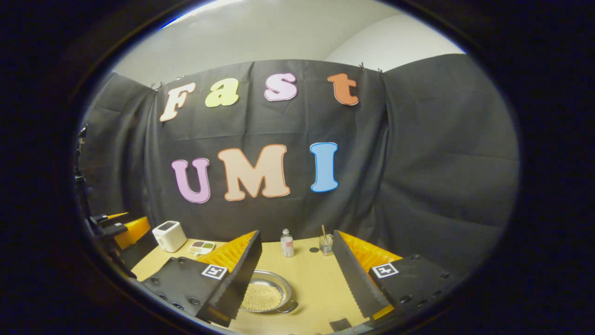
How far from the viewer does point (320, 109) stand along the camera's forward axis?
0.80 metres

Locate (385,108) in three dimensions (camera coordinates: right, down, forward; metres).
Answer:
(0.612, -0.501, 0.829)

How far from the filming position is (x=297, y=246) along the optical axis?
0.77m

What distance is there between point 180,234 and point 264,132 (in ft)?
3.01

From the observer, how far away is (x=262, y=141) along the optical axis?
0.77 meters

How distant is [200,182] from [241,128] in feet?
1.39

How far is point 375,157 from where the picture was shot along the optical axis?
0.86 meters

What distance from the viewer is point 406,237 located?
59.6 centimetres

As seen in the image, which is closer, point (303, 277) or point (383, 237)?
point (303, 277)

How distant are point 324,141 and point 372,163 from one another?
0.35 metres

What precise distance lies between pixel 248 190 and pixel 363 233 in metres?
0.85

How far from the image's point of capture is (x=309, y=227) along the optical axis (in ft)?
2.84

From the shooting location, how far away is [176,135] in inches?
26.31

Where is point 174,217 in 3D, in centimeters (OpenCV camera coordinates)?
(-83.0, 34.9, 70.0)

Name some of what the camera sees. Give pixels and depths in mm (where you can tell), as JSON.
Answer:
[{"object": "stick", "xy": [323, 230], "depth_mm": 769}, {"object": "pot", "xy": [265, 293]}, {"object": "table", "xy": [311, 279], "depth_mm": 474}, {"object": "small bottle", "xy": [287, 243], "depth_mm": 648}, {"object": "small seasoning dish", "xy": [202, 247], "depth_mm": 656}]

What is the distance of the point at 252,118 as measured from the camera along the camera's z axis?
76.1cm

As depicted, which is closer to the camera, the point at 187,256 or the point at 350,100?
the point at 187,256

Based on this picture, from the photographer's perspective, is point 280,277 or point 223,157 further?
point 223,157
